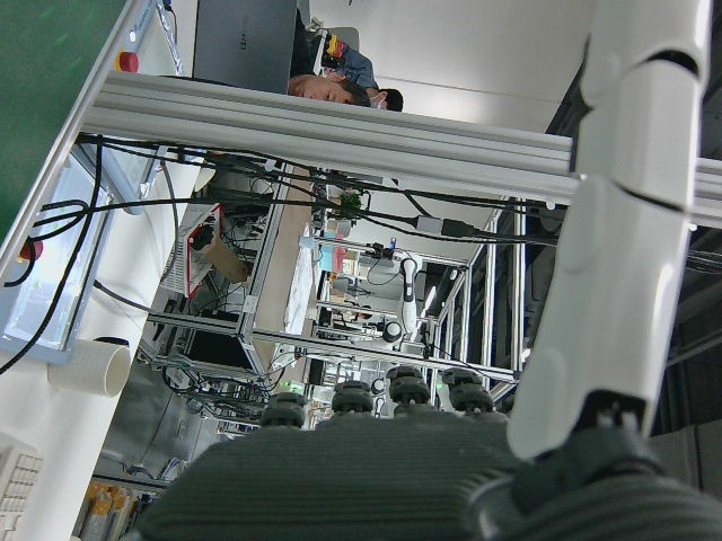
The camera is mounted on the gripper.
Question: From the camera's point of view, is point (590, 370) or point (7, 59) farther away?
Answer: point (7, 59)

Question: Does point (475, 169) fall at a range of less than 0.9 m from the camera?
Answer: Yes

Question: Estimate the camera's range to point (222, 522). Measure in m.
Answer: 0.076

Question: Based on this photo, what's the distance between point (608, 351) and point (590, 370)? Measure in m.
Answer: 0.004

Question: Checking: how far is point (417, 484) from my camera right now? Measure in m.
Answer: 0.082

